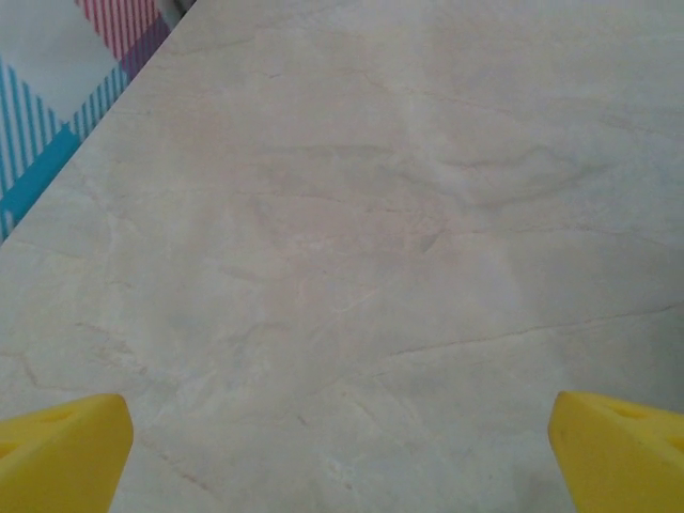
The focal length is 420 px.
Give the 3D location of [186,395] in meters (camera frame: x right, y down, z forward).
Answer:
(-0.060, 0.055, 0.168)

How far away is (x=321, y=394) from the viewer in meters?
0.155

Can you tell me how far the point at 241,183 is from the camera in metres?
0.232

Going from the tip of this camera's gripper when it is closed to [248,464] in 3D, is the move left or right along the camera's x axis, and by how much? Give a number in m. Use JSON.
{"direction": "left", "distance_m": 0.032}

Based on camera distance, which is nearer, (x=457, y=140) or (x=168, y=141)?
(x=457, y=140)

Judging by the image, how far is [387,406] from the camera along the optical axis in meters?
0.147

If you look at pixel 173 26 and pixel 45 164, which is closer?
pixel 45 164

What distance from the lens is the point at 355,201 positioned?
0.204 meters

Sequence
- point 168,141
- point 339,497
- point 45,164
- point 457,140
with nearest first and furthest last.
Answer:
point 339,497, point 457,140, point 168,141, point 45,164

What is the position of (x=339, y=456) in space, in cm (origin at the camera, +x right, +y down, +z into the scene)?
(0.1, 6.7, 14.2)

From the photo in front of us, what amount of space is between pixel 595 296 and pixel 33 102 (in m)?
0.398

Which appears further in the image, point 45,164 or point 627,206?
point 45,164

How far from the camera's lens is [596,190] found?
175mm

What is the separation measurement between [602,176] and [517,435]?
117mm

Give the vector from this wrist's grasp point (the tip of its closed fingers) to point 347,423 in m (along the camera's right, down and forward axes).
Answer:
(0.003, 0.023, 0.054)

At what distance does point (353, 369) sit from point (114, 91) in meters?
0.373

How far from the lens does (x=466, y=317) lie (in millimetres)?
158

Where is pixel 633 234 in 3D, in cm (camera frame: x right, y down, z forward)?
(11.5, -0.9, 16.0)

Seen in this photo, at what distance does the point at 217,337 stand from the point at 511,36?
0.237 m

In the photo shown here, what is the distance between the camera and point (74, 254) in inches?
9.17

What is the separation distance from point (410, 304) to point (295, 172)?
0.101 m

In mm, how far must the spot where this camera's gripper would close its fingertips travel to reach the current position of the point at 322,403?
63

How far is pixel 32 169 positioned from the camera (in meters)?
0.329

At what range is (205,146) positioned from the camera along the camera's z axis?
0.260 m

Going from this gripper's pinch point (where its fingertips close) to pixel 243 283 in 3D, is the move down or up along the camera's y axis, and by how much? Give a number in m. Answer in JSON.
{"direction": "up", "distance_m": 0.023}

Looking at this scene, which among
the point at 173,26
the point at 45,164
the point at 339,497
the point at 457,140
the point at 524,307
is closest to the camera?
the point at 339,497

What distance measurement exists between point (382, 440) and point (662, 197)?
0.479ft
